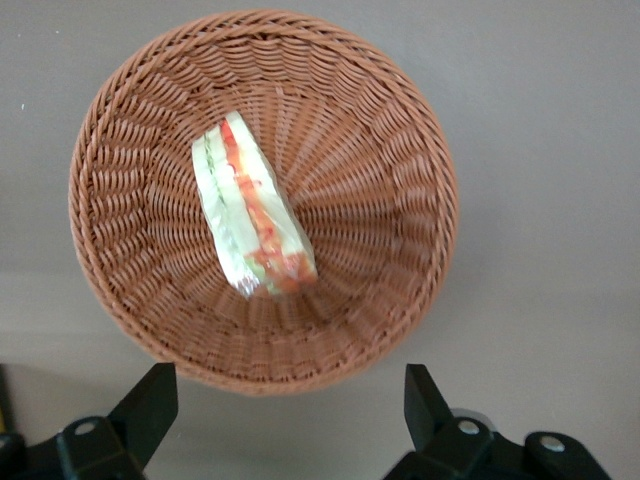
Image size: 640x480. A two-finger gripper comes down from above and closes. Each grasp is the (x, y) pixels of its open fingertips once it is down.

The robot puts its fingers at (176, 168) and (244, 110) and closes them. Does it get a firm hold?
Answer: No

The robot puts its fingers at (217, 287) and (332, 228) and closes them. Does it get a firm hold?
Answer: Yes

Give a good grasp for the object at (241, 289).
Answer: [[215, 269], [303, 200]]

